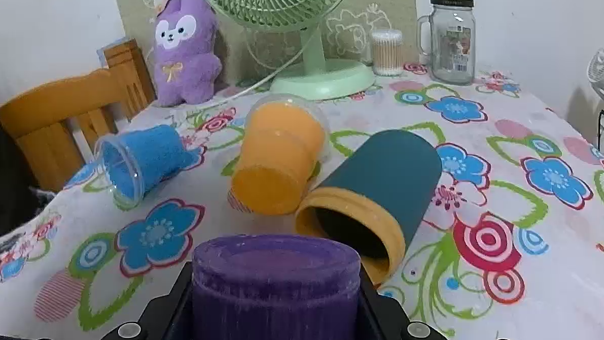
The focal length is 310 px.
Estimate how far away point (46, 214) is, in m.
0.324
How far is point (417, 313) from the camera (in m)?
0.153
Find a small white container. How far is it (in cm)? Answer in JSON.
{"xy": [386, 41], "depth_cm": 45.5}
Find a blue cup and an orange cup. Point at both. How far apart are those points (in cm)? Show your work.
Blue cup: at (136, 160), depth: about 26.8 cm
Orange cup: at (285, 135), depth: about 23.3 cm
Difference in the image plane: about 13.6 cm
Depth difference = 26.8 - 23.3 = 3.5 cm
Straight-line distance = sqrt(difference in the image plane^2 + depth difference^2) = sqrt(13.6^2 + 3.5^2) = 14.0 cm
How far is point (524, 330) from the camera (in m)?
0.120
